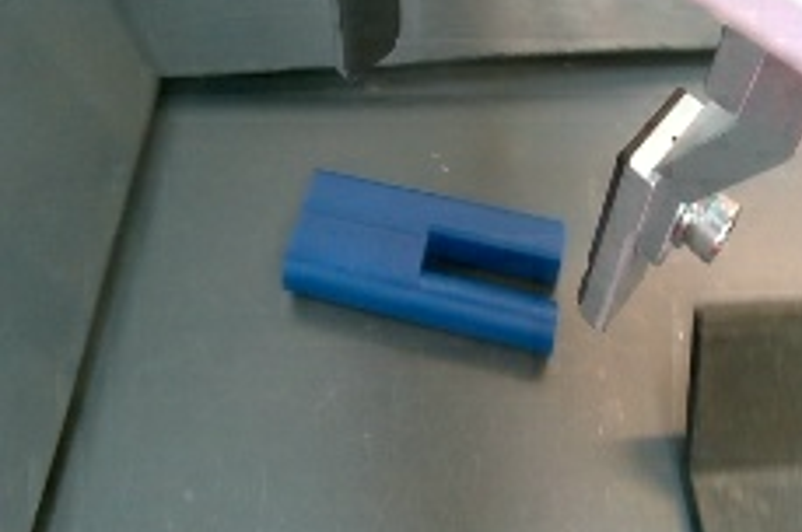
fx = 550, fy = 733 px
> Let me know the length of the blue block at (436,260).
[A] 4.5 cm
[B] 9.7 cm
B
